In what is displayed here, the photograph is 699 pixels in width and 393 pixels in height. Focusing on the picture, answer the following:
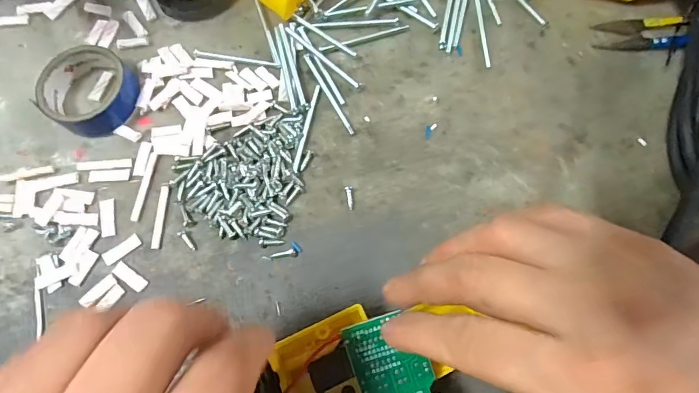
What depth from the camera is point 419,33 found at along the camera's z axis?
27.6cm

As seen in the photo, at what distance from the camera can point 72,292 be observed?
0.743 ft

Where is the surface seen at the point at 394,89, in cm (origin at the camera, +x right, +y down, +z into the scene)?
(2.9, -6.8, 26.3)

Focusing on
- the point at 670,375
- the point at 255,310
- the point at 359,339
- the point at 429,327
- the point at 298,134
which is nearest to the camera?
the point at 670,375

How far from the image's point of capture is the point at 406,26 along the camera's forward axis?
0.274m

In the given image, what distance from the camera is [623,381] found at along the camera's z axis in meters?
0.111

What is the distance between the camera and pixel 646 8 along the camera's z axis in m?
0.275

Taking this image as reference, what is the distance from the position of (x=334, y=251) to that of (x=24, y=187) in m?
0.187

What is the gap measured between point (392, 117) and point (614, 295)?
0.165m

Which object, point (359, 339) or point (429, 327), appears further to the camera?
point (359, 339)

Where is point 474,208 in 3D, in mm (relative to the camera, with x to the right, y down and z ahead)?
(73, 7, 242)

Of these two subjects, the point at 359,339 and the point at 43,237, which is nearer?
the point at 359,339

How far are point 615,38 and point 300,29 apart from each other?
0.678 feet

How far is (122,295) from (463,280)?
7.25 inches

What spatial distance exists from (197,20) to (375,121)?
0.462ft

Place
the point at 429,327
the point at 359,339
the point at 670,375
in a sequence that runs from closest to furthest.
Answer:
the point at 670,375
the point at 429,327
the point at 359,339

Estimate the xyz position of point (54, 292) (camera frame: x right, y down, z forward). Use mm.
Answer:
(-162, 53, 228)

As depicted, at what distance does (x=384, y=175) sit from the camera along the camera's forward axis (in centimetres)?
24.9

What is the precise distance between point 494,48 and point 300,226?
0.564 ft

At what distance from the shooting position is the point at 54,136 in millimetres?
256

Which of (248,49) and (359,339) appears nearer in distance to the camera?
(359,339)

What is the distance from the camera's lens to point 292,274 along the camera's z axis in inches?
9.10

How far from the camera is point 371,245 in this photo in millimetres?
236
